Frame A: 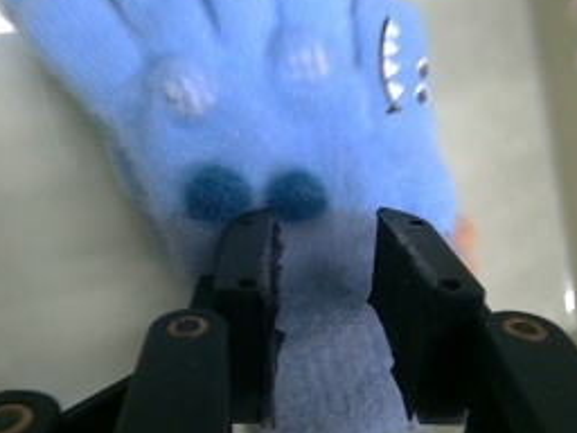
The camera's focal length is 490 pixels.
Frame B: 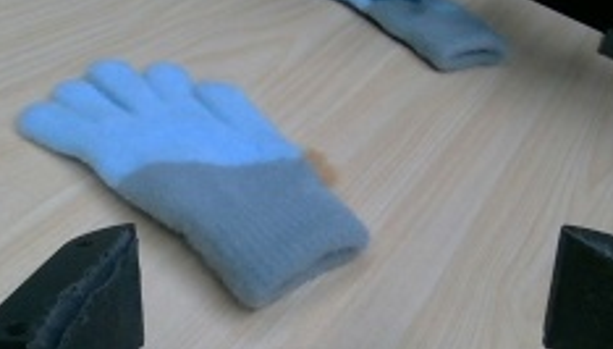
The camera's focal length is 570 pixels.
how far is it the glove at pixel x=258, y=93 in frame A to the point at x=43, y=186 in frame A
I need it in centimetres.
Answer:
5.5
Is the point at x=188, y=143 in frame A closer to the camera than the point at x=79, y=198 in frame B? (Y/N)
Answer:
Y
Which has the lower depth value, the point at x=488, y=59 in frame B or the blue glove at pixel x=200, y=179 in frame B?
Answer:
blue glove at pixel x=200, y=179 in frame B
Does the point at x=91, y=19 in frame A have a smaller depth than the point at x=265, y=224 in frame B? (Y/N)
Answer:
Y
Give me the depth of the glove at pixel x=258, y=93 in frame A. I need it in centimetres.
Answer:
10.7
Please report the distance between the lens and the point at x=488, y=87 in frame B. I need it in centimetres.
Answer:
32.3
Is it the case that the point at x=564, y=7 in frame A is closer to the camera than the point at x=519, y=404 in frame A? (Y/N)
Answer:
N
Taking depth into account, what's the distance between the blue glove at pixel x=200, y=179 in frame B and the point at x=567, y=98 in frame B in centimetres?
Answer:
23.9
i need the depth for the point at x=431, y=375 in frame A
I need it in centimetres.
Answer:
7.4
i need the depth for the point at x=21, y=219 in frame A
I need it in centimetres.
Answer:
11.3
